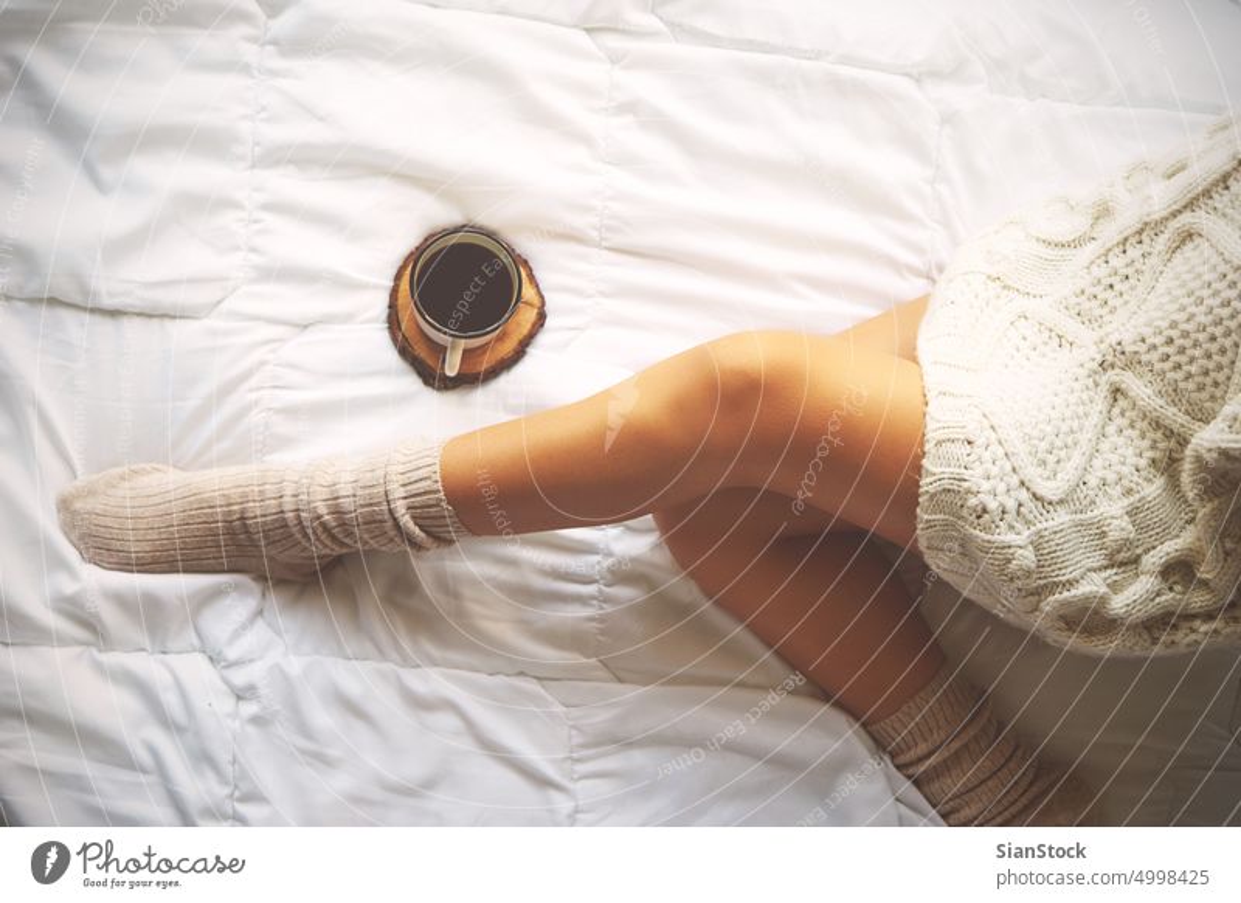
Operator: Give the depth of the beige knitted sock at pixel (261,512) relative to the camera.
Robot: 0.960 m.
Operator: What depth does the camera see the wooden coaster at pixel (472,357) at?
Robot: 1.013 m.
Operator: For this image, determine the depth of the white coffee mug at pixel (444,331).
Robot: 0.982 m.
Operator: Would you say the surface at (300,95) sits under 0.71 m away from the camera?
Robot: No.
